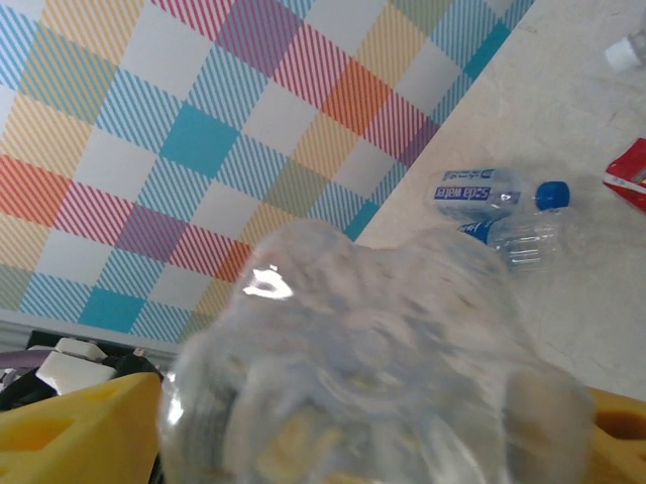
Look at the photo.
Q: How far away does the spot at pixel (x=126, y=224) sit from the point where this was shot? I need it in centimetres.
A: 61.4 cm
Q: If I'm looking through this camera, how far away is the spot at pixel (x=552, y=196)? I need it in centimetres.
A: 39.2 cm
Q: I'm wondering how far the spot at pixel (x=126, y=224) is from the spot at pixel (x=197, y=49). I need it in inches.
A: 11.1 in
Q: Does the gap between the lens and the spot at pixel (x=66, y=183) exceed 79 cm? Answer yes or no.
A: no
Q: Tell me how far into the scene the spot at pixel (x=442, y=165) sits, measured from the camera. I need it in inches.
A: 22.9 in
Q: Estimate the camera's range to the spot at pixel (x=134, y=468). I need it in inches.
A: 3.1 in
